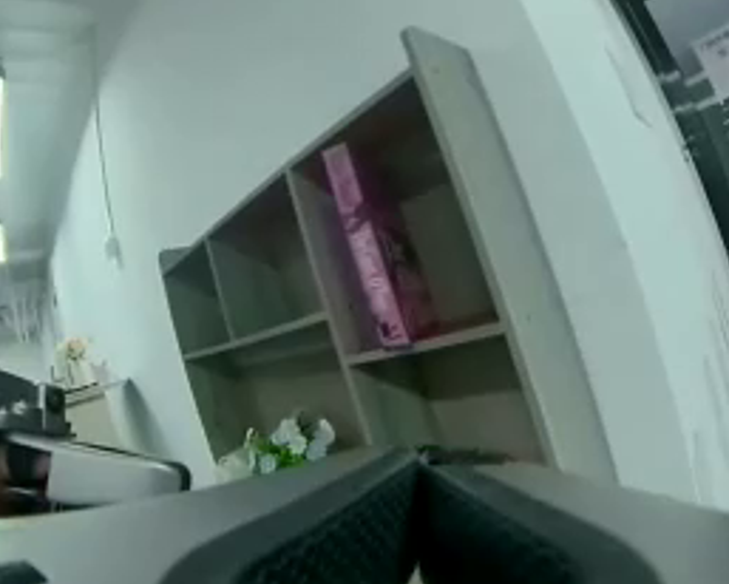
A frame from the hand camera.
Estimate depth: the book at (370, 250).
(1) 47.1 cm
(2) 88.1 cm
(1) 47.1 cm

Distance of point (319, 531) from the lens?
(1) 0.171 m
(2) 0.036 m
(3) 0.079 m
(3) 0.079 m

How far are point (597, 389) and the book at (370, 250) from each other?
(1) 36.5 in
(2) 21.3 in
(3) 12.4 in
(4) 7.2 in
(3) 12.4 in

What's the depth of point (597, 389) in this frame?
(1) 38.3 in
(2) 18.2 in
(2) 18.2 in

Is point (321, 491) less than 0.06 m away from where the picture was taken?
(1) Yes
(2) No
(2) No

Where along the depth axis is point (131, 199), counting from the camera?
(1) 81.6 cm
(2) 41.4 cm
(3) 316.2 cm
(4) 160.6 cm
(4) 160.6 cm

